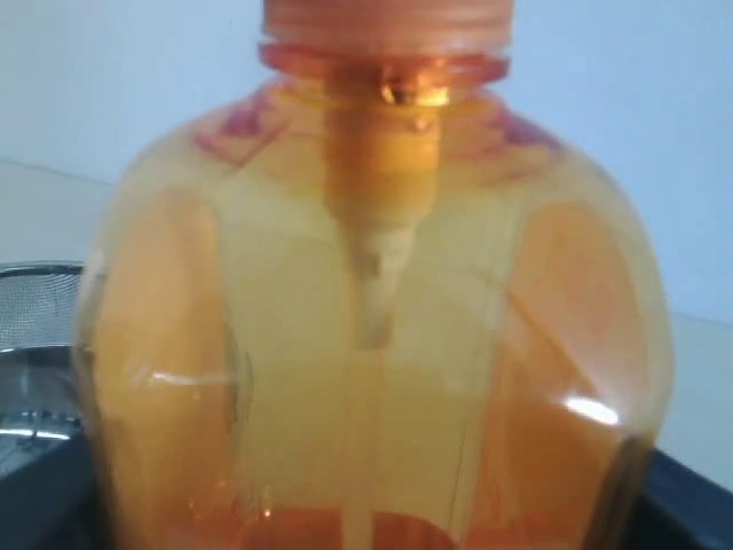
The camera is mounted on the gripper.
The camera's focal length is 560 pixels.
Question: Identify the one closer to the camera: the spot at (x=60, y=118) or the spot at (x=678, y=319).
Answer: the spot at (x=678, y=319)

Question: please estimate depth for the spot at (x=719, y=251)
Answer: 41.0 centimetres

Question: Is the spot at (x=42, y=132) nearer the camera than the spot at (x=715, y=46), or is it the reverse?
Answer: the spot at (x=715, y=46)

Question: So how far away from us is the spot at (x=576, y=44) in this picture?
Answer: 38.9 centimetres

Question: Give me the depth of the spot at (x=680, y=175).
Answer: 39.8 centimetres

